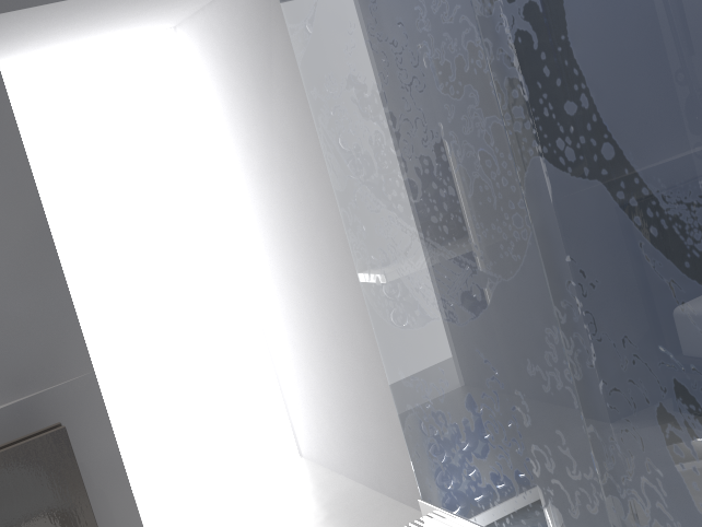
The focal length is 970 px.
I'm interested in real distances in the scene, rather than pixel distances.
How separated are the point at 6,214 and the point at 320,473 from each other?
1928 mm

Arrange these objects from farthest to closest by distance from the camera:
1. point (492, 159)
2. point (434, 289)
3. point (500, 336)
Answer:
point (434, 289)
point (500, 336)
point (492, 159)

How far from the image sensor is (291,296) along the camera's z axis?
3949mm

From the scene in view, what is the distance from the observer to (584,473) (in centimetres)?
257

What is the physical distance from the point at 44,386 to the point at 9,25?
1138 mm

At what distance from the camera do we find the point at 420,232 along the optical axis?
113 inches

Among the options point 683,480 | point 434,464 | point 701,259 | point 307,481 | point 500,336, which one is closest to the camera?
point 701,259

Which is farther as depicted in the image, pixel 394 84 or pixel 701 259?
pixel 394 84

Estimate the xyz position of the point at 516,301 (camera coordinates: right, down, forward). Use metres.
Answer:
(0.43, 0.10, 2.57)

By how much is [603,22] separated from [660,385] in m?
0.79

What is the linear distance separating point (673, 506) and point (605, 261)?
22.9 inches

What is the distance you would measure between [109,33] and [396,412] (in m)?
1.84

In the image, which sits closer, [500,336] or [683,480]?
[683,480]

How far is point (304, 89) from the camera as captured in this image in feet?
10.7

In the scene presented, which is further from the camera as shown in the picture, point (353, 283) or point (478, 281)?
point (353, 283)

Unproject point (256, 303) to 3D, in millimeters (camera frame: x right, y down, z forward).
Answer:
(-423, 178, 4324)

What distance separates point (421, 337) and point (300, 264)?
84 centimetres

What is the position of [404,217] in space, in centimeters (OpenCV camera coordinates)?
(16, -14, 293)

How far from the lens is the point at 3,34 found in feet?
10.2

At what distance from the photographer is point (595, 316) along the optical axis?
2.28 m

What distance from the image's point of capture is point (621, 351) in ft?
7.37

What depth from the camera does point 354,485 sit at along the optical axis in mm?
3932

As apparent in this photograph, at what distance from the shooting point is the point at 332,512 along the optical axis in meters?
3.74
